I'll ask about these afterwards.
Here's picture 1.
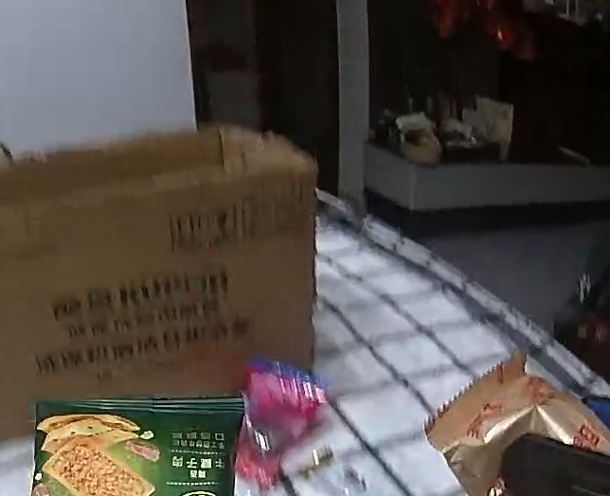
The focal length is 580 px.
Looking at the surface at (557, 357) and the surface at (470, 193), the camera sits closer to the surface at (557, 357).
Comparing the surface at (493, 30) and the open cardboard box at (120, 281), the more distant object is the surface at (493, 30).
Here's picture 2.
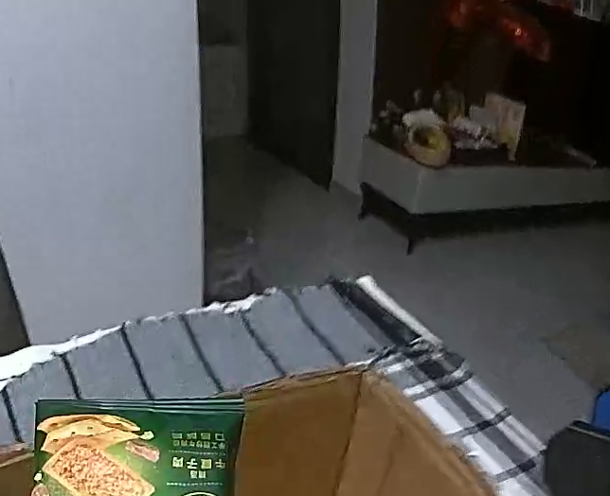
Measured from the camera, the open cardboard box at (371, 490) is 1.0 feet away.
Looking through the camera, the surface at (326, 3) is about 8.8 feet away.
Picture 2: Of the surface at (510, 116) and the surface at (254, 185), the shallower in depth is the surface at (510, 116).
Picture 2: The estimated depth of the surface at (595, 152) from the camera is 10.0 feet.
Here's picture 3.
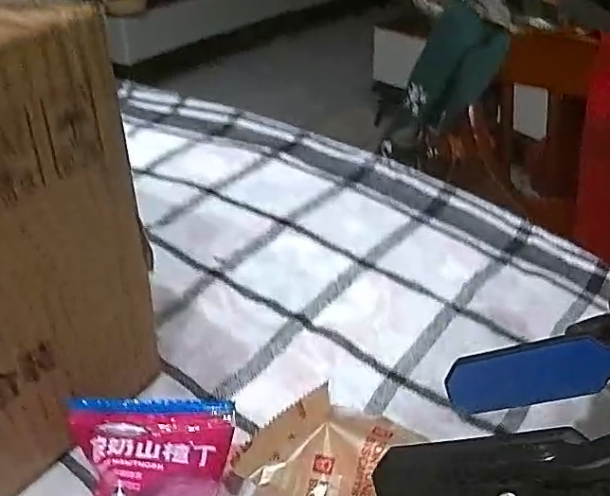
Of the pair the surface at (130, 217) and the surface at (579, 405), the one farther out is the surface at (579, 405).
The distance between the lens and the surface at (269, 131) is 1.4 feet.
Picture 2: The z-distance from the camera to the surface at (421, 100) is 8.3 feet.
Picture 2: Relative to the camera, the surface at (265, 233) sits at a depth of 8.0 feet.
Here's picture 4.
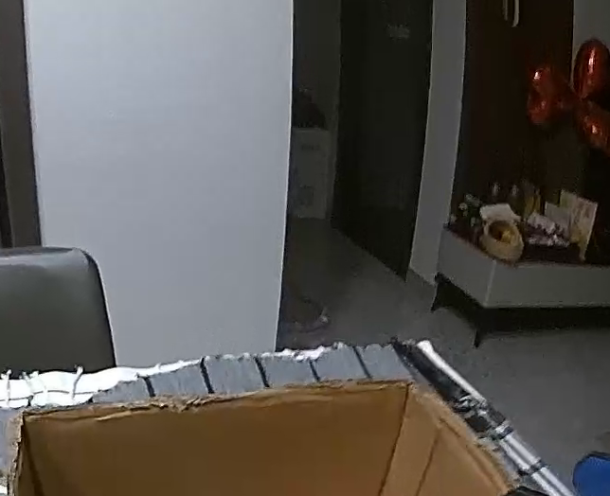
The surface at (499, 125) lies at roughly 8.3 feet from the camera.
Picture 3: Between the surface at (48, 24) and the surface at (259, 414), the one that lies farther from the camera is the surface at (259, 414).
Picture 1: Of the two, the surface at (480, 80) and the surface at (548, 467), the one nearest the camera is the surface at (548, 467).
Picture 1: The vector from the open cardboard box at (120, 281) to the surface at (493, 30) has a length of 8.7 feet.
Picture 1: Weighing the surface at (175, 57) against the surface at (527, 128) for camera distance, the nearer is the surface at (175, 57).
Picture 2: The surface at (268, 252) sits 7.5 feet from the camera.
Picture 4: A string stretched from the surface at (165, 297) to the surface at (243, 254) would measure 0.7 feet.
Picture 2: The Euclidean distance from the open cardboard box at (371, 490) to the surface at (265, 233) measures 7.1 feet.
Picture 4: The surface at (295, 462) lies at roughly 1.1 feet from the camera.
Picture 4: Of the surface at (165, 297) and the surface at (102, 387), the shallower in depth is the surface at (102, 387).
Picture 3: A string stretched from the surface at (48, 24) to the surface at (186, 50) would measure 9.0 feet.
